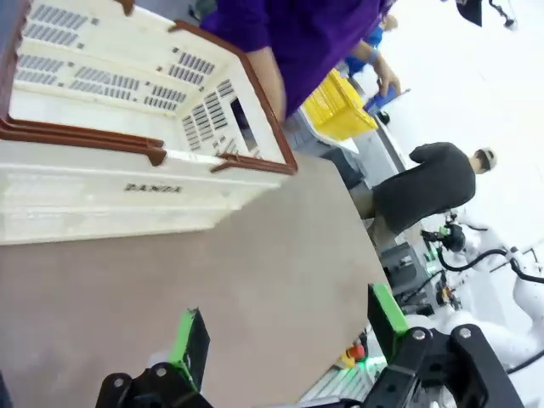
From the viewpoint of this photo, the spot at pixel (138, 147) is 9.0 in away.
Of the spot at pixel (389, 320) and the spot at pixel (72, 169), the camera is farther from the spot at pixel (72, 169).
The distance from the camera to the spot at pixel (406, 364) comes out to 3.1 in.
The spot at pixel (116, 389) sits 3.1 in from the camera.
